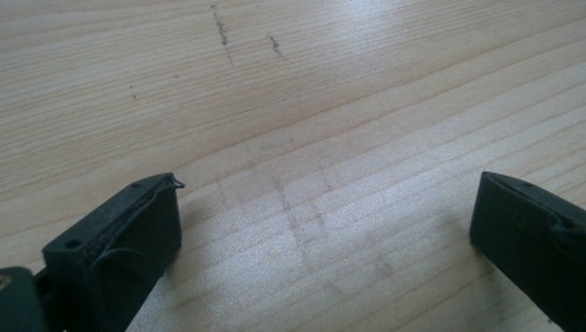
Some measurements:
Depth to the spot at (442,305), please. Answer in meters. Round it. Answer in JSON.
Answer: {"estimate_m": 0.09}
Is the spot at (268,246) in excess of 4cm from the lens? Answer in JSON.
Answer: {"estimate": true}
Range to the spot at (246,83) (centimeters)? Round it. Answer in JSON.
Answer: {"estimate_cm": 13}
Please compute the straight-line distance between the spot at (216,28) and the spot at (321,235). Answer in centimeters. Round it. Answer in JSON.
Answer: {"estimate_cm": 11}
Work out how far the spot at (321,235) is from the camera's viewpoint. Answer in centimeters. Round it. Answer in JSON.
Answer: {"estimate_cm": 10}
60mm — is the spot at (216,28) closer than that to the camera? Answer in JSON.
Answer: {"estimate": false}
